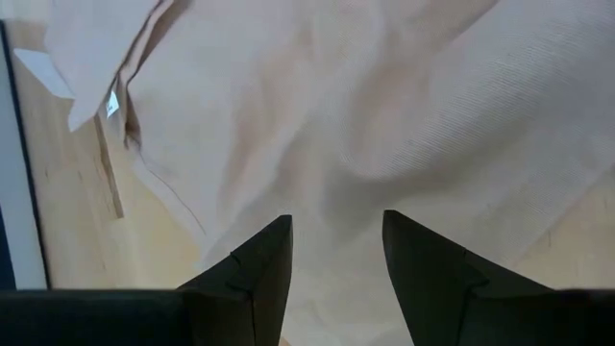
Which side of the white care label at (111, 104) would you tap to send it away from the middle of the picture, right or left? Right.
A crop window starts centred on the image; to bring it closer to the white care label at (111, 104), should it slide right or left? Left.
